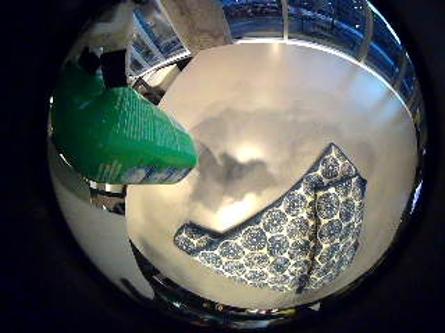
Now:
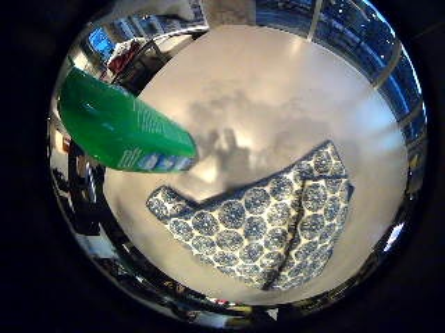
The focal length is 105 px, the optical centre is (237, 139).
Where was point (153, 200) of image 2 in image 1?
[179, 238]
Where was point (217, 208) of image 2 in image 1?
[239, 236]
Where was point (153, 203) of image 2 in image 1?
[180, 241]
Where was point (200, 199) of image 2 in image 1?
[222, 229]
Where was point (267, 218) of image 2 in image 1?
[287, 234]
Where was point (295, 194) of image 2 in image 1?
[309, 206]
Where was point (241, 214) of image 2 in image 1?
[262, 236]
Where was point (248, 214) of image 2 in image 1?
[268, 235]
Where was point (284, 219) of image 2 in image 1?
[303, 231]
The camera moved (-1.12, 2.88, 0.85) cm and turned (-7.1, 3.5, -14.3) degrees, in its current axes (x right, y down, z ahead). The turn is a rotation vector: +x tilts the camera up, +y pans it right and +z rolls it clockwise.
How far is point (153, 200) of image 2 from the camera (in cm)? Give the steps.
Match in image 1: (179, 238)
Lens distortion: too large to triangulate
Depth ≈ 12.4 cm
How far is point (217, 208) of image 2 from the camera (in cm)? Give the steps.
Match in image 1: (239, 236)
Lens distortion: too large to triangulate
Depth ≈ 12.4 cm
